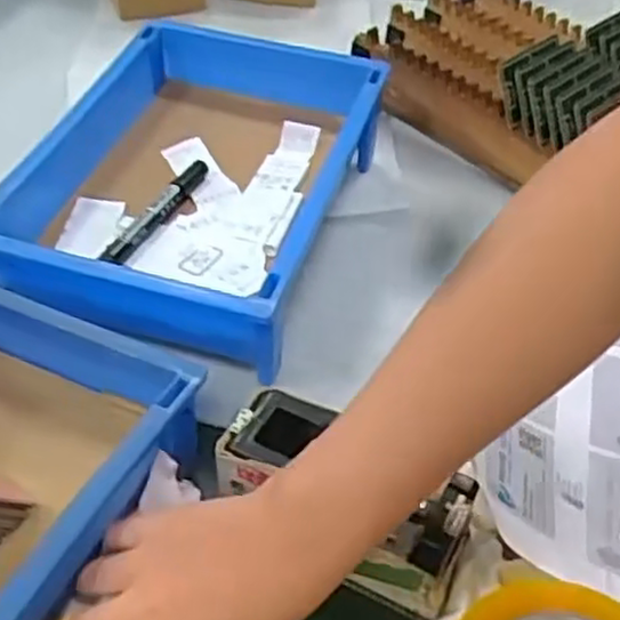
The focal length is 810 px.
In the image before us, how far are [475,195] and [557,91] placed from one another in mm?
98

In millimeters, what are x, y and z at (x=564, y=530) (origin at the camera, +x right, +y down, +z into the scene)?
(148, 128, 462)

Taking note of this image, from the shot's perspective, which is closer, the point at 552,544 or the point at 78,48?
the point at 552,544

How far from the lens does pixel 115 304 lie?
51.4 centimetres

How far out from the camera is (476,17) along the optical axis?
77.6cm

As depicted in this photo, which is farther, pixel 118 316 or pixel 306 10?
pixel 306 10

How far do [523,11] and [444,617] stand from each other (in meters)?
0.59

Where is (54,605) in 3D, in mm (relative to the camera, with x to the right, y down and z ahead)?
(-135, 155, 411)

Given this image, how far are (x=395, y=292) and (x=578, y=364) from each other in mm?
276

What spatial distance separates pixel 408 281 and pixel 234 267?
0.14m

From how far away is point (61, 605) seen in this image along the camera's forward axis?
0.41m

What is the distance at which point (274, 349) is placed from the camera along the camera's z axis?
503 millimetres

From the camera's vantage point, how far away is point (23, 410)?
48.1cm

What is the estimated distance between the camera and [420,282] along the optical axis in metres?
0.61

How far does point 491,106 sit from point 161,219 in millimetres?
287

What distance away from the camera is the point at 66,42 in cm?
81.4

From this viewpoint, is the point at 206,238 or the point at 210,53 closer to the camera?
the point at 206,238

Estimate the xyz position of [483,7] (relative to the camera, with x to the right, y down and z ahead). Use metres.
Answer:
(0.160, -0.278, 0.783)

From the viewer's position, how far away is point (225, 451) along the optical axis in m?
0.42

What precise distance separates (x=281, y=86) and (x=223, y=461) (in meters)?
0.39

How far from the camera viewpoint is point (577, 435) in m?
0.52

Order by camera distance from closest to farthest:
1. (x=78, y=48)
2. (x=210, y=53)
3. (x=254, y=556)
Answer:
1. (x=254, y=556)
2. (x=210, y=53)
3. (x=78, y=48)

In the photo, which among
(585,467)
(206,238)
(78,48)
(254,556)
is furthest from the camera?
(78,48)
